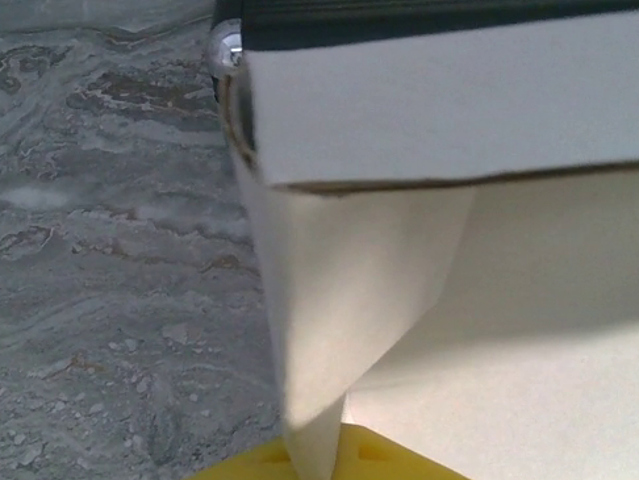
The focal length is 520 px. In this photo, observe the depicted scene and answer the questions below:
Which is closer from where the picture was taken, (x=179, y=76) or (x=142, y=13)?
(x=179, y=76)

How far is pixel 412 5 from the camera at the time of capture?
0.188 meters

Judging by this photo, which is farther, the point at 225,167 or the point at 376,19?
the point at 225,167

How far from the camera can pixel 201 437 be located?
156mm

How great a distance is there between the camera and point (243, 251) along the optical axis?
0.664 feet

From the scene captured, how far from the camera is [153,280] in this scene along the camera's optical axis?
195mm

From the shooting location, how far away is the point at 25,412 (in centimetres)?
16.3

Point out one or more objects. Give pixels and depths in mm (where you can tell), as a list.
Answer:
- paper box (339, 292)
- marbled table (45, 213): 221 mm

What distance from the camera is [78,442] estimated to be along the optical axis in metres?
0.156

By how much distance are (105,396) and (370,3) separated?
16.4 cm

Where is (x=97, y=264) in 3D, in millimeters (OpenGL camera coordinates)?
(-87, -10, -201)

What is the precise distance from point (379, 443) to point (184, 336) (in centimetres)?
11.3

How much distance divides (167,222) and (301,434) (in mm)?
167

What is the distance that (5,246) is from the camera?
21.0cm

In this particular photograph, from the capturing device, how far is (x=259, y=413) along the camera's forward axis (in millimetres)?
160

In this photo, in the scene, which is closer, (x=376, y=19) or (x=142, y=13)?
(x=376, y=19)

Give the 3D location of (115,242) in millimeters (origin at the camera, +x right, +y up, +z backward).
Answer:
(-83, -1, -208)

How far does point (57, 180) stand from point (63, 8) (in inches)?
6.81
